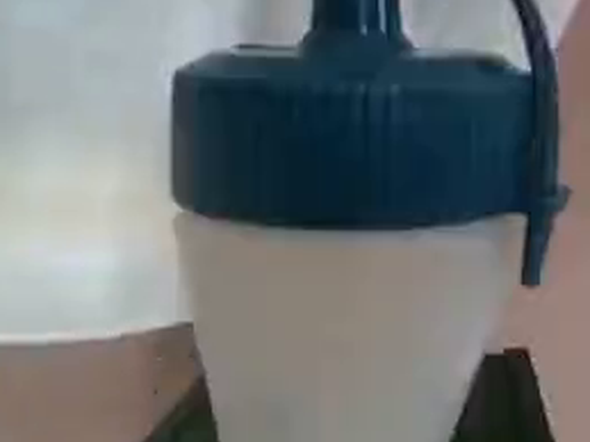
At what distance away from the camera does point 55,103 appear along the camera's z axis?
18.3cm

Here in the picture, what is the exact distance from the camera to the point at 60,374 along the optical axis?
243mm

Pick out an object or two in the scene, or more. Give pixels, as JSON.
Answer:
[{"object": "blue cap", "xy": [361, 142]}, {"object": "transparent sauce bottle", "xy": [331, 317]}]

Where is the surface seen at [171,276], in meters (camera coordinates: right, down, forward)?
(-0.026, 0.012, 0.201)

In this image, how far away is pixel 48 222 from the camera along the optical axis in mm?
193

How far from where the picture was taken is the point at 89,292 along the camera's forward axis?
19.8cm

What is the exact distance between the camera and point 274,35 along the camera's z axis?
18.5cm

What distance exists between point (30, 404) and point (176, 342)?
0.040 metres

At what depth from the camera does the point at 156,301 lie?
200 millimetres

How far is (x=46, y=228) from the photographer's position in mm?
193

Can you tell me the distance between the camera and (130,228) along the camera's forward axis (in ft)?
0.653

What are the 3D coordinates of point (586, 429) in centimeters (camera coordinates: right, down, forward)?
(12.0, 8.6, 36.1)
